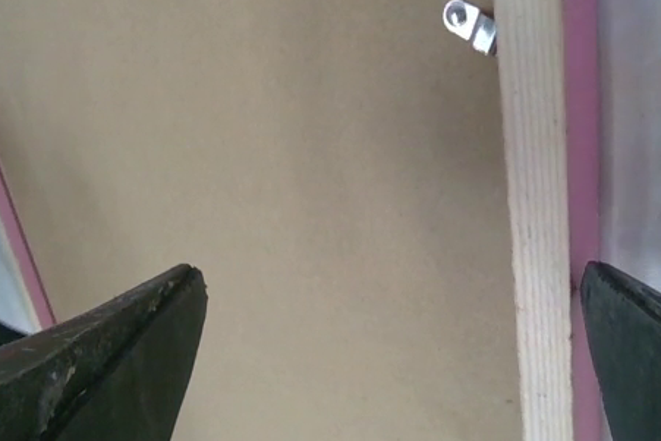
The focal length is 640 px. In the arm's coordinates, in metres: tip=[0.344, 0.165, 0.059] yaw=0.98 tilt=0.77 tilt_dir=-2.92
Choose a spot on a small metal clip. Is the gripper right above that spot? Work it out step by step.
Small metal clip: pixel (466, 22)
Where the gripper would land: (474, 219)
Offset right in the image ≈ -0.003 m
Offset up in the image ≈ 0.055 m
Image right, in the arm's axes = (cos(yaw), sin(yaw)) = (cos(0.98), sin(0.98)) = (0.557, 0.830)
Image up, in the arm's axes = (-sin(yaw), cos(yaw)) = (-0.830, 0.557)
Move = offset right * image right + offset up * image up = -0.003 * (0.557, 0.830) + 0.055 * (-0.830, 0.557) = (-0.047, 0.028) m
New position = tip + move = (0.344, 0.165) + (-0.047, 0.028) = (0.297, 0.193) m
Distance to move = sqrt((-0.047)^2 + 0.028^2) = 0.055 m
Lined up (within 0.02 m)? 0.055 >= 0.02, so no
